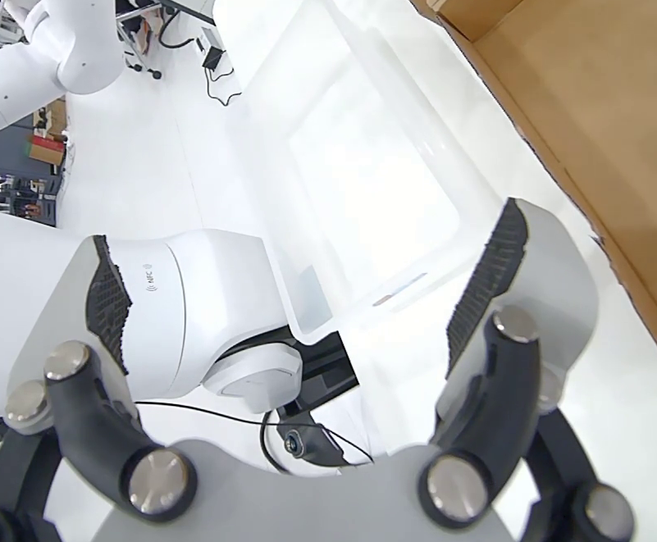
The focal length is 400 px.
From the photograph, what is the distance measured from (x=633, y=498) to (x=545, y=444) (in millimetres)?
285

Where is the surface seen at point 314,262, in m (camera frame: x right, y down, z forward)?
(-0.022, -0.009, 0.473)

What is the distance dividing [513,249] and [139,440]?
0.262 ft

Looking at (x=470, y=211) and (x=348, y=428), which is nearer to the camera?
(x=470, y=211)

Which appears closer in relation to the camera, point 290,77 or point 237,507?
point 237,507

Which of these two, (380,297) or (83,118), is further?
(83,118)

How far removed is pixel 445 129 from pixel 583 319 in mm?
328

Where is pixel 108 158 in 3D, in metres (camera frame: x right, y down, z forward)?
(-1.921, -0.951, 3.201)

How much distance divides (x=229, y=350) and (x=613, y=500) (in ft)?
1.70

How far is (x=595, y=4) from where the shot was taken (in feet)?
0.89

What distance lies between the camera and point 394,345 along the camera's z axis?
41.8 centimetres

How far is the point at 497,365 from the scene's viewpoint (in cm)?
7.3

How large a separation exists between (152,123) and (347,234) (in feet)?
8.77

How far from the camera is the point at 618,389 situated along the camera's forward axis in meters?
0.28

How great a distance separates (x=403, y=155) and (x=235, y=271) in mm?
272

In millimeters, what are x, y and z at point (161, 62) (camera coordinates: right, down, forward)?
(-1196, -1452, 2539)

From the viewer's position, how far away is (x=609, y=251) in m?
0.24

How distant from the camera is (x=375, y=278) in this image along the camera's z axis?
430mm

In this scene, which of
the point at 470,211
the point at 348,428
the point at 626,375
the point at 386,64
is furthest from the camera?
the point at 348,428

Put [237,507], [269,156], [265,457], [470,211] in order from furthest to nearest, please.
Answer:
[265,457] > [269,156] > [470,211] > [237,507]

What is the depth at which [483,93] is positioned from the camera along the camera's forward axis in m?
0.34

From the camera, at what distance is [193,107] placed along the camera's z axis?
2.18 meters

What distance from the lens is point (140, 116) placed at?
9.024ft
